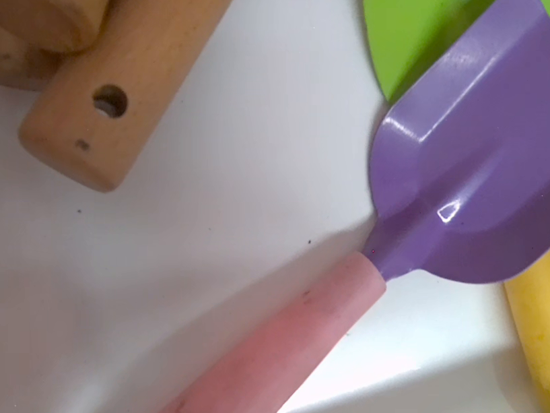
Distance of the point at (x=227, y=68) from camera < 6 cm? No.
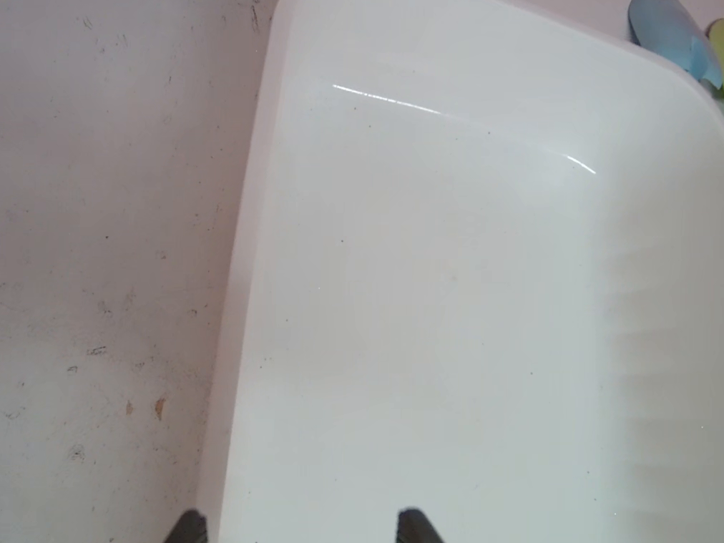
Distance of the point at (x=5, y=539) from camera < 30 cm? Yes.
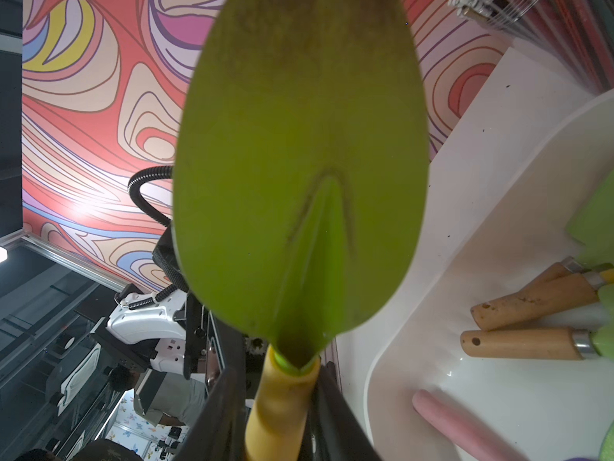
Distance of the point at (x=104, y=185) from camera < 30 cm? No.
